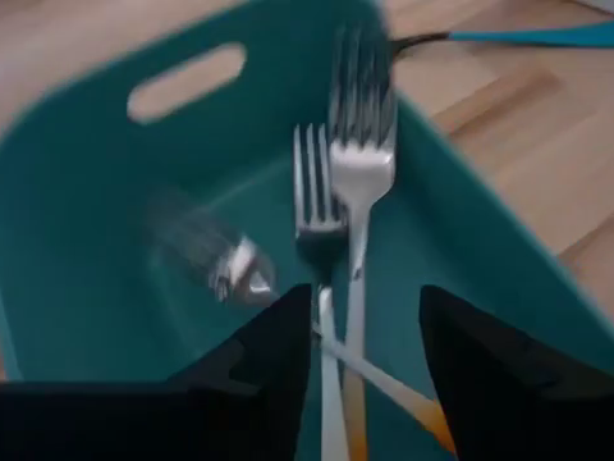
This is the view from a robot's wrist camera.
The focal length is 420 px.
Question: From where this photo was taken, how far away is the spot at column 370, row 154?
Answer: 0.159 m

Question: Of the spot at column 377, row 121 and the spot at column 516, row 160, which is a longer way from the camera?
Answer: The spot at column 516, row 160

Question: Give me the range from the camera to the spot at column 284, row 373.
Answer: 0.070 m

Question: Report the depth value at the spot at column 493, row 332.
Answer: 0.074 m

